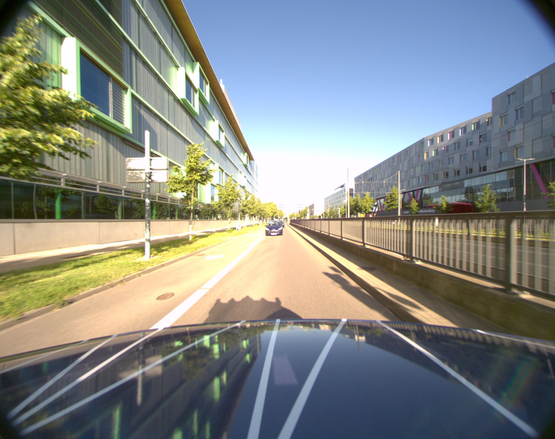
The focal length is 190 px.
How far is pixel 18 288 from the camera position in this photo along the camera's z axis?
487 centimetres

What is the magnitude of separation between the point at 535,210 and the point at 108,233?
2466 inches

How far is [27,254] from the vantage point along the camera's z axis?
8.53m

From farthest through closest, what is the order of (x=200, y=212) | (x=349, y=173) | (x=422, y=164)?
(x=422, y=164)
(x=200, y=212)
(x=349, y=173)

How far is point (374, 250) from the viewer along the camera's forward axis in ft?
18.8

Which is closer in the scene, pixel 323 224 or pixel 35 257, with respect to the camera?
pixel 35 257

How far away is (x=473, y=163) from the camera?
5145 cm

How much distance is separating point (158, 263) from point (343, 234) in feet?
25.8

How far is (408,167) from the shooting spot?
71099 millimetres

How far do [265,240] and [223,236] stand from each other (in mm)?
4565

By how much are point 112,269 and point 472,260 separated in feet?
55.9

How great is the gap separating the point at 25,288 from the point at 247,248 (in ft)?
27.0

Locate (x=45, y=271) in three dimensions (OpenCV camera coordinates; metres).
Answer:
(-7.38, 1.58, 6.17)

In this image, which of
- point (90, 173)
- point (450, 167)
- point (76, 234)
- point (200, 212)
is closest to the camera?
point (76, 234)

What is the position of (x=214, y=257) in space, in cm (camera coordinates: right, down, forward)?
(-303, 169, 920)

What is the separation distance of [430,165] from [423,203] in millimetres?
12294

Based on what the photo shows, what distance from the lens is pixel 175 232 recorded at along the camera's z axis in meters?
20.4

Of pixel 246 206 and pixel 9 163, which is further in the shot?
pixel 246 206

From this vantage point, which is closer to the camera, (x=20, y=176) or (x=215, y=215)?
(x=20, y=176)

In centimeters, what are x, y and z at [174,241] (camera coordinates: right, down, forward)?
(-741, 141, 1387)

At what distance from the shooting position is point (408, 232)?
416 cm

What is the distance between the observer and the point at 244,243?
14.3 meters

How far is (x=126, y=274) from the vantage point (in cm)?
604
